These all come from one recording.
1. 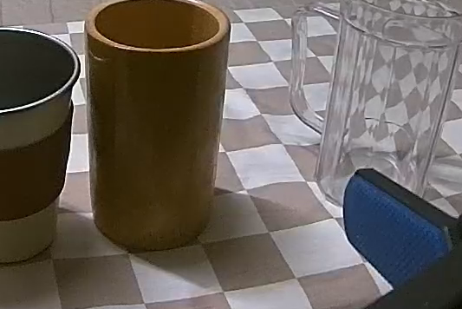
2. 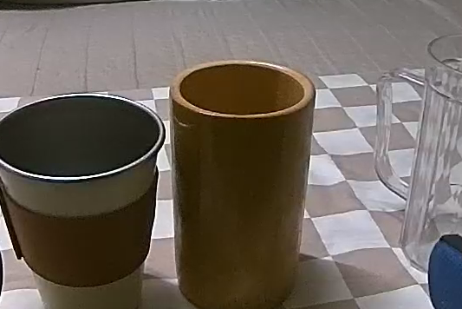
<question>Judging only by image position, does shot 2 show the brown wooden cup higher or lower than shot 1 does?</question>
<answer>lower</answer>
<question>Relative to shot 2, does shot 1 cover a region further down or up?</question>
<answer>down</answer>
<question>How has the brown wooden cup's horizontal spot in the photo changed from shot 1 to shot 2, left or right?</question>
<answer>right</answer>
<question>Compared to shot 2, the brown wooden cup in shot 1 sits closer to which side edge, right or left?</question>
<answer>left</answer>
